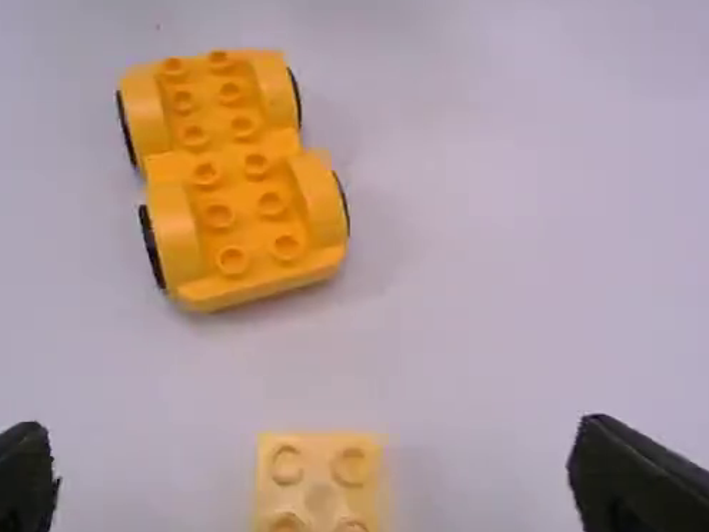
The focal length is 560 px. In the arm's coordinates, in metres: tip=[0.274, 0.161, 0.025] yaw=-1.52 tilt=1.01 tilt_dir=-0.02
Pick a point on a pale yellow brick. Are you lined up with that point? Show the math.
Pale yellow brick: at (322, 506)
Where the gripper would land if lowered straight down: (293, 494)
Gap right in the image ≈ 0.007 m
Gap up in the image ≈ -0.002 m
Image right, in the arm's axes = (cos(yaw), sin(yaw)) = (cos(-1.52), sin(-1.52)) = (0.051, -0.999)
Image up, in the arm's axes = (-sin(yaw), cos(yaw)) = (0.999, 0.051)
Move = gap right * image right + gap up * image up = 0.007 * (0.051, -0.999) + (-0.002) * (0.999, 0.051) = (-0.002, -0.007) m
New position = tip + move = (0.274, 0.161) + (-0.002, -0.007) = (0.272, 0.154) m
Length of the move = sqrt((-0.002)^2 + (-0.007)^2) = 0.007 m
Lined up (within 0.02 m)? 0.007 < 0.02, so yes
